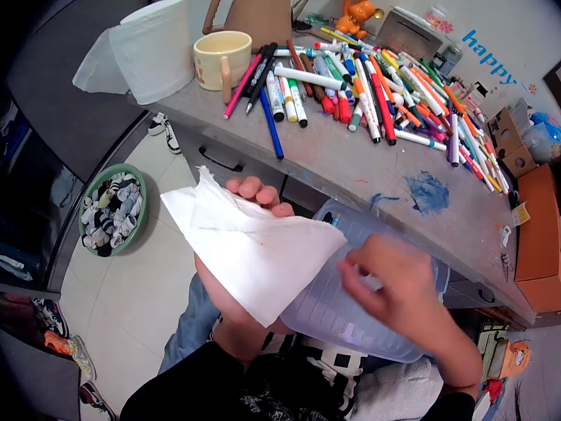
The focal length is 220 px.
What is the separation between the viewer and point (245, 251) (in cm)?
19.1

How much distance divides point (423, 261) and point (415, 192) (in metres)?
0.156

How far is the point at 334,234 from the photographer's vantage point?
205 millimetres

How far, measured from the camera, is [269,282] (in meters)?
0.186

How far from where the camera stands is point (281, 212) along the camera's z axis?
181 millimetres

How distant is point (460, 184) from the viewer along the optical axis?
0.995ft

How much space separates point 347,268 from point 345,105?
0.250 metres

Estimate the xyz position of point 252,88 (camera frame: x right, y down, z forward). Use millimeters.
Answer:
(-46, -184, 288)

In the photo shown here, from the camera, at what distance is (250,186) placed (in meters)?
0.176

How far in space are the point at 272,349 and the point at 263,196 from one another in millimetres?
399

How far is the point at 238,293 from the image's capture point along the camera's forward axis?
174mm

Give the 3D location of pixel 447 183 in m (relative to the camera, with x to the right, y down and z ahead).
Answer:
(0.293, -0.052, 0.297)

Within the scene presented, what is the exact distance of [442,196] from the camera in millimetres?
282

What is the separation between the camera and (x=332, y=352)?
405 millimetres

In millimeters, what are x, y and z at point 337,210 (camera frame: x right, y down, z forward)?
(92, -1, 343)
